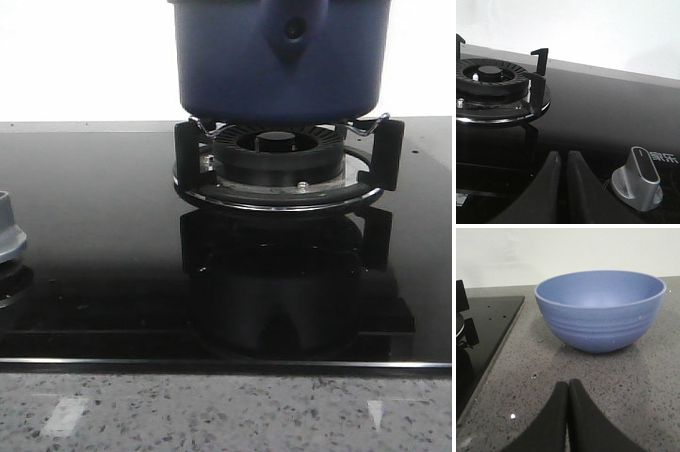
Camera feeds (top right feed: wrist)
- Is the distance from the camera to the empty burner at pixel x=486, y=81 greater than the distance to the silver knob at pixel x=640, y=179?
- Yep.
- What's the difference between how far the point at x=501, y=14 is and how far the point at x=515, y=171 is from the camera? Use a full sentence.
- With the point at x=515, y=171 set to zero depth, the point at x=501, y=14 sits at 32.3cm.
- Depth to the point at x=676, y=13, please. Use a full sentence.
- The point at x=676, y=13 is at a depth of 53.4cm.
